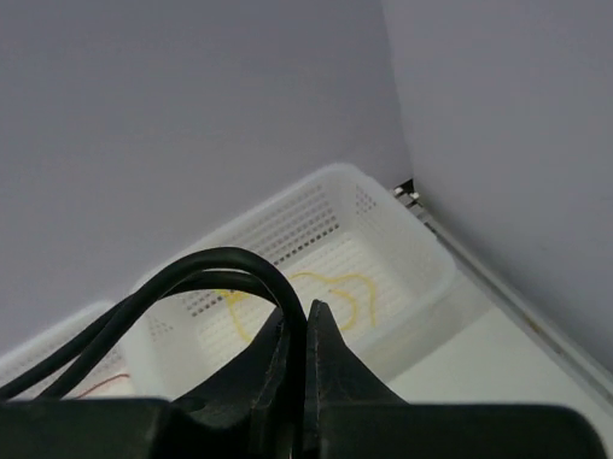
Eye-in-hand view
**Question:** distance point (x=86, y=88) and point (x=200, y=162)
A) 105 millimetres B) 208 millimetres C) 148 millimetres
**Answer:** C) 148 millimetres

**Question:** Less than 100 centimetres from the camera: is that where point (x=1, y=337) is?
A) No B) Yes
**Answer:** B) Yes

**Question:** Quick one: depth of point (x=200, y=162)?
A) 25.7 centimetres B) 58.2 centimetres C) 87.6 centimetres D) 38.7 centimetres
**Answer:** B) 58.2 centimetres

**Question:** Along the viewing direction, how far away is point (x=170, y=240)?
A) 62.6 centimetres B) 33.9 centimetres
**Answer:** A) 62.6 centimetres

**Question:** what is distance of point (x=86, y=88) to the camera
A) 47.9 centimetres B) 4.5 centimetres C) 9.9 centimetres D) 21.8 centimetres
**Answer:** A) 47.9 centimetres

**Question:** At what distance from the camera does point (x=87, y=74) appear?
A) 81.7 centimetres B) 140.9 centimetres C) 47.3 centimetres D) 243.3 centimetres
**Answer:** C) 47.3 centimetres

